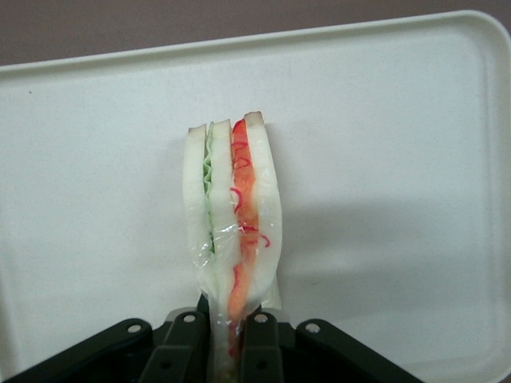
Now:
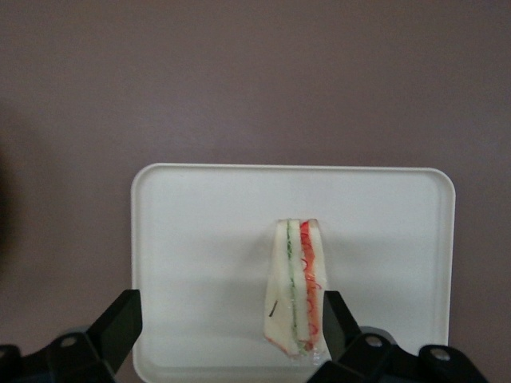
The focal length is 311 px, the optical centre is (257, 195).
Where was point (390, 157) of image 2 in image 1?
[386, 5]
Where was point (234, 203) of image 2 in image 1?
[122, 123]
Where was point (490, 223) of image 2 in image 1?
out of view
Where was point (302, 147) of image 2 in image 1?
[226, 6]
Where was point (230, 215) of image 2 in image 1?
[118, 143]
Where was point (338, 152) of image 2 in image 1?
[293, 7]
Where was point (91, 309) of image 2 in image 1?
out of view
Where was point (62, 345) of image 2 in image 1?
on the gripper
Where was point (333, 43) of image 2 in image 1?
out of view
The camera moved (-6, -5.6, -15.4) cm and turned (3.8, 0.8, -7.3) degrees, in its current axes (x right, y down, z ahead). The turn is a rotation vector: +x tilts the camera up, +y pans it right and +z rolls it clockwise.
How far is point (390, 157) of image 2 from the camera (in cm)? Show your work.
Same point in image 1: (386, 5)
Lens distortion: small
Without the rotation = (386, 5) rotated by (-3.8, -0.8, 7.3) degrees = (397, 50)
Shift in y = 50 - 157 = -107 px
Pixels from centre = 50 - 195 = -145 px
Depth = (focal length × move down - pixels from centre × move ahead) / shift = (311 × (-5.6) - (-145) × (-15.4)) / (-107) = (-1741.6 - 2233) / (-107) = -3974.6 / (-107) = 37.1 cm
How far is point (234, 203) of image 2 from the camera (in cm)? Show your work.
Same point in image 1: (122, 123)
Lens distortion: small
Without the rotation = (122, 123) rotated by (-3.8, -0.8, 7.3) degrees = (128, 127)
Shift in x = 128 - 234 = -106 px
Pixels from centre = 128 - 257 = -129 px
Depth = (focal length × move right - pixels from centre × move ahead) / shift = (311 × (-6) - (-129) × (-15.4)) / (-106) = (-1866 - 1986.6) / (-106) = -3852.6 / (-106) = 36.3 cm
